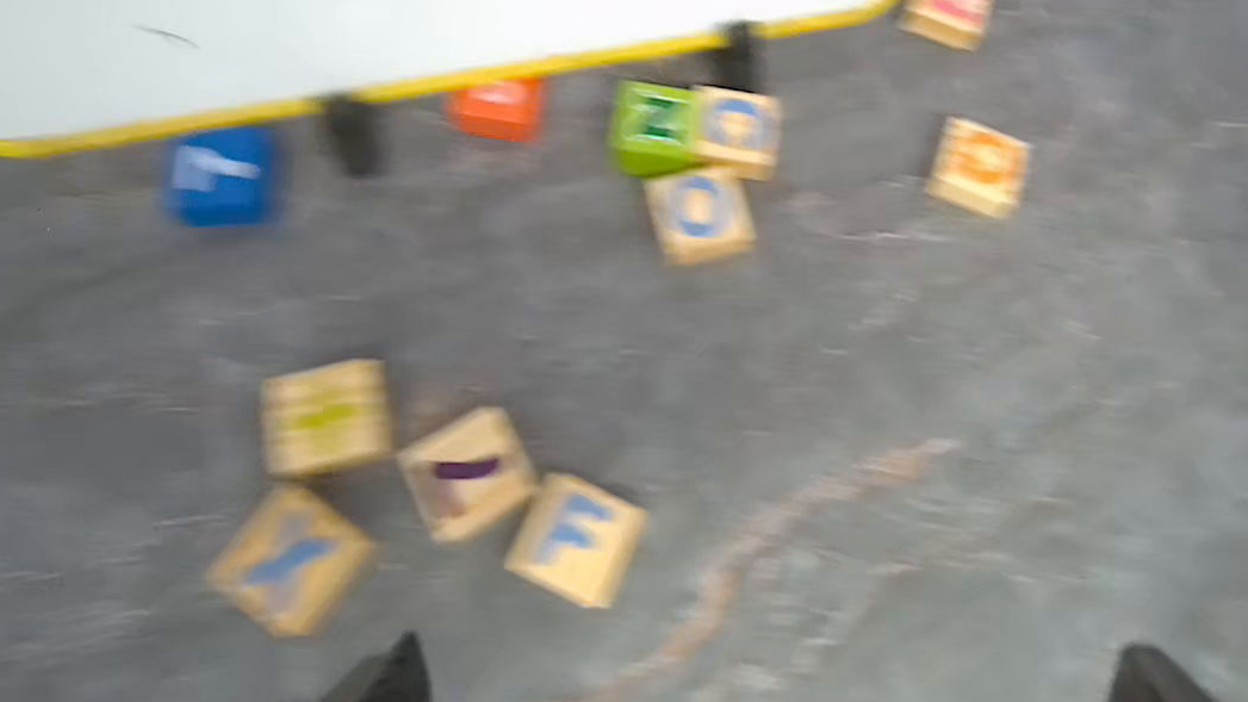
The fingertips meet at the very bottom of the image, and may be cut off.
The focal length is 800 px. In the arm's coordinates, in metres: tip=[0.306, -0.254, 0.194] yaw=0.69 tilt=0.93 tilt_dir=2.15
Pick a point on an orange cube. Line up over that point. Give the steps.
Orange cube: at (498, 110)
Where the gripper would land: (655, 674)
Error right in the picture ≈ -0.070 m
Error up in the picture ≈ 0.182 m
Picture right, in the arm's axes = (cos(yaw), sin(yaw)) = (cos(0.69), sin(0.69)) = (0.771, 0.637)
Picture up, in the arm's axes = (-sin(yaw), cos(yaw)) = (-0.637, 0.771)
Move = error right * picture right + error up * picture up = -0.070 * (0.771, 0.637) + 0.182 * (-0.637, 0.771) = (-0.170, 0.096) m
Goal = tip + move = (0.306, -0.254) + (-0.170, 0.096) = (0.136, -0.158) m
Length of the move = sqrt((-0.170)^2 + 0.096^2) = 0.195 m
Lined up to begin with (within 0.02 m)? 0.195 >= 0.02, so no
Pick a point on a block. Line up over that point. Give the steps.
Block: at (299, 551)
Where the gripper would land: (655, 674)
Error right in the picture ≈ -0.110 m
Error up in the picture ≈ 0.031 m
Picture right, in the arm's axes = (cos(yaw), sin(yaw)) = (cos(0.69), sin(0.69)) = (0.771, 0.637)
Picture up, in the arm's axes = (-sin(yaw), cos(yaw)) = (-0.637, 0.771)
Move = error right * picture right + error up * picture up = -0.110 * (0.771, 0.637) + 0.031 * (-0.637, 0.771) = (-0.105, -0.046) m
Goal = tip + move = (0.306, -0.254) + (-0.105, -0.046) = (0.201, -0.300) m
Length of the move = sqrt((-0.105)^2 + (-0.046)^2) = 0.115 m
Lined up to begin with (within 0.02 m)? 0.115 >= 0.02, so no
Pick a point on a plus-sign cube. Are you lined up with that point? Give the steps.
Plus-sign cube: at (650, 140)
Where the gripper would land: (655, 674)
Error right in the picture ≈ -0.012 m
Error up in the picture ≈ 0.172 m
Picture right, in the arm's axes = (cos(yaw), sin(yaw)) = (cos(0.69), sin(0.69)) = (0.771, 0.637)
Picture up, in the arm's axes = (-sin(yaw), cos(yaw)) = (-0.637, 0.771)
Move = error right * picture right + error up * picture up = -0.012 * (0.771, 0.637) + 0.172 * (-0.637, 0.771) = (-0.119, 0.125) m
Goal = tip + move = (0.306, -0.254) + (-0.119, 0.125) = (0.187, -0.129) m
Length of the move = sqrt((-0.119)^2 + 0.125^2) = 0.173 m
Lined up (within 0.02 m)? 0.173 >= 0.02, so no
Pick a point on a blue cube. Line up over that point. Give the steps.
Blue cube: at (221, 163)
Where the gripper would land: (655, 674)
Error right in the picture ≈ -0.162 m
Error up in the picture ≈ 0.152 m
Picture right, in the arm's axes = (cos(yaw), sin(yaw)) = (cos(0.69), sin(0.69)) = (0.771, 0.637)
Picture up, in the arm's axes = (-sin(yaw), cos(yaw)) = (-0.637, 0.771)
Move = error right * picture right + error up * picture up = -0.162 * (0.771, 0.637) + 0.152 * (-0.637, 0.771) = (-0.222, 0.014) m
Goal = tip + move = (0.306, -0.254) + (-0.222, 0.014) = (0.084, -0.240) m
Length of the move = sqrt((-0.222)^2 + 0.014^2) = 0.222 m
Lined up to begin with (within 0.02 m)? 0.222 >= 0.02, so no
